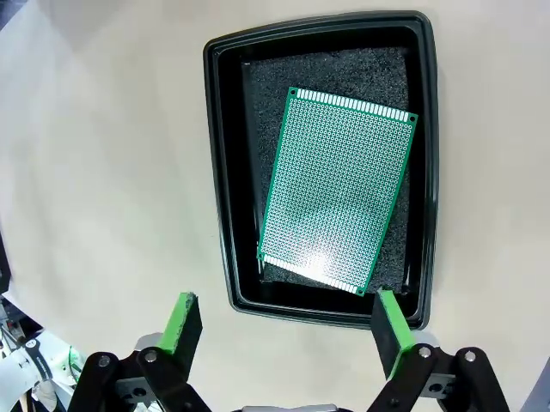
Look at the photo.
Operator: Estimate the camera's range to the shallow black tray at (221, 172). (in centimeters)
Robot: 19.8 cm
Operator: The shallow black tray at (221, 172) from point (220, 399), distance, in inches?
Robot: 10.4 in
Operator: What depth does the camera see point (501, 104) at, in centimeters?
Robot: 14.8 cm
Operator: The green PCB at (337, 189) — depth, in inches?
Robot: 7.4 in
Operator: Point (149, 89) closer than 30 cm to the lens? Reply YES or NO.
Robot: YES
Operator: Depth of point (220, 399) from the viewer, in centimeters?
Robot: 30.5 cm
